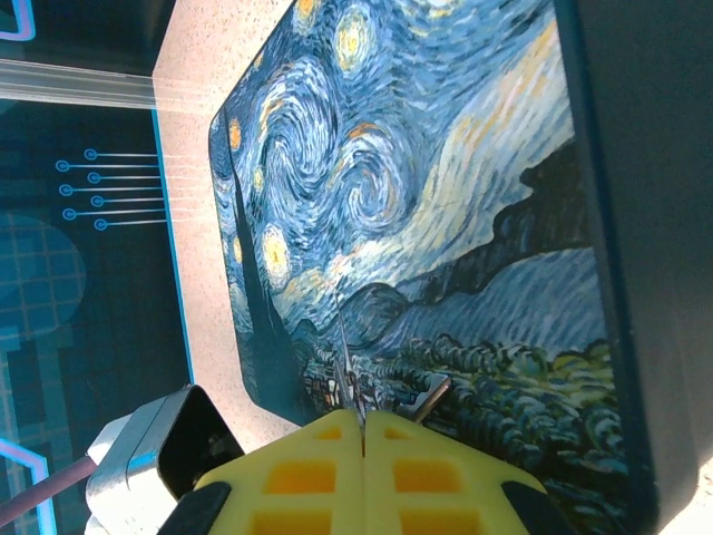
(1) Which is farther out, the surface at (565, 419) or the surface at (147, 171)?
Solution: The surface at (147, 171).
(2) Need depth of the surface at (225, 343) from the camera.
Solution: About 48.6 centimetres.
(3) The surface at (497, 474) — depth?
Solution: About 6.5 centimetres.
(4) At what distance from the camera does the surface at (360, 438) appear?
Solution: About 7.7 centimetres.
(5) Tell me if the surface at (7, 299) is beyond 100 centimetres from the camera. Answer yes or no.
Solution: No.
